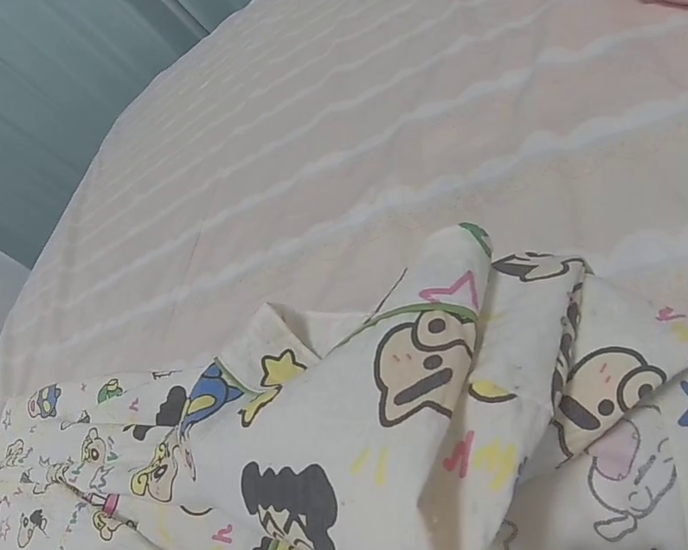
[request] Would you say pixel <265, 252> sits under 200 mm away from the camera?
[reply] no
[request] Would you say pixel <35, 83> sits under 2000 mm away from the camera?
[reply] yes
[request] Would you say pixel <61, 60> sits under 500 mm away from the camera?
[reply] no
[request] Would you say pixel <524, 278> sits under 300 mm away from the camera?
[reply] yes
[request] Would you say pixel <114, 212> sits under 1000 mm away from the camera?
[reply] yes
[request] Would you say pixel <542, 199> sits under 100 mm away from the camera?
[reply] no
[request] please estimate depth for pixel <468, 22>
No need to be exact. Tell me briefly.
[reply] Looks like 354 mm.
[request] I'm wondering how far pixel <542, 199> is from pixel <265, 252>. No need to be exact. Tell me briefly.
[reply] 185 mm or so.
